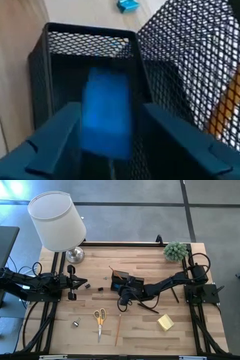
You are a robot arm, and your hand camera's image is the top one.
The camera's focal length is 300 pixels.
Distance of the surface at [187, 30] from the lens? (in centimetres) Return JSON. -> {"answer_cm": 13.1}
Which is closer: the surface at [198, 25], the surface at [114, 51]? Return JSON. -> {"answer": "surface at [198, 25]"}
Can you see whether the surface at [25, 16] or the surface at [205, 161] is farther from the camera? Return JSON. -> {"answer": "surface at [25, 16]"}
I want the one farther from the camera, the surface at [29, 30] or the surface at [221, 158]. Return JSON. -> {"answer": "surface at [29, 30]"}
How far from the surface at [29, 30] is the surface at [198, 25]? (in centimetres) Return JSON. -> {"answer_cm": 10.1}
